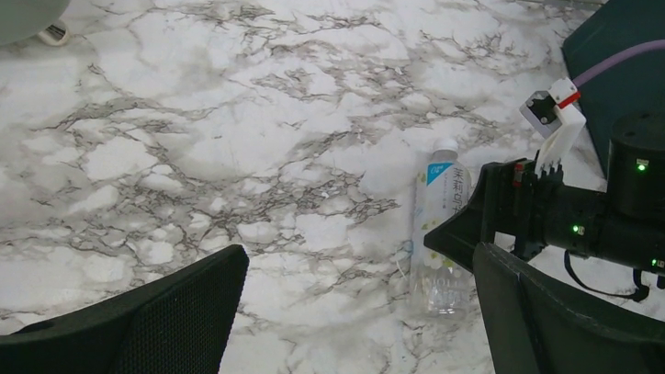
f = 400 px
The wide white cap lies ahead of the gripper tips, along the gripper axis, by 0.278 metres.
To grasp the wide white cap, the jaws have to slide right.
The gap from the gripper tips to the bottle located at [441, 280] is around 0.273 metres.
